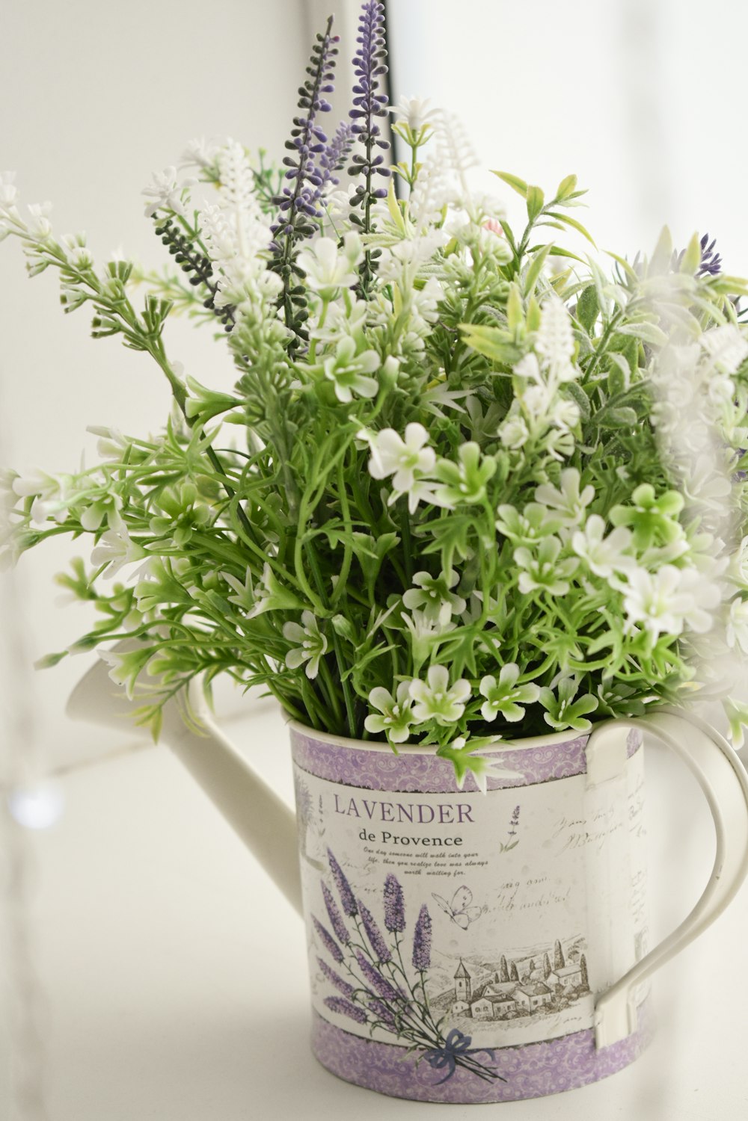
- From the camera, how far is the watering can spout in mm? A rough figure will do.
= 641
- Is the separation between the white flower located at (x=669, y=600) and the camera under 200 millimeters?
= No
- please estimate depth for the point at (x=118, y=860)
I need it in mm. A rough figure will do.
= 781
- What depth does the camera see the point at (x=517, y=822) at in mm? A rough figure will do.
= 529
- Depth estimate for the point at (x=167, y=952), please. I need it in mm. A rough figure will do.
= 684
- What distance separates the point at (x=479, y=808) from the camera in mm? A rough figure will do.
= 526
